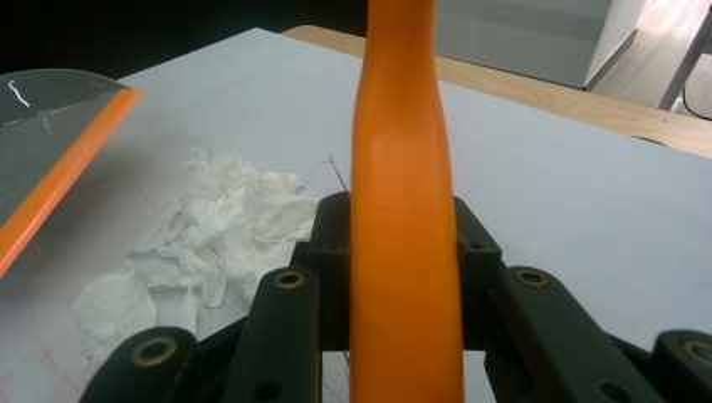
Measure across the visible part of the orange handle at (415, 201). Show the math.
Real size ≈ 2.2 cm
Opposite edges: (353, 203), (452, 200)
Apparent size = √((452 - 353)² + (203 - 200)²) = 99 px
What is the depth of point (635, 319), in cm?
18.8
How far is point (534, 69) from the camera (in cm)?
156.7
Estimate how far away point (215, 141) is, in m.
0.343
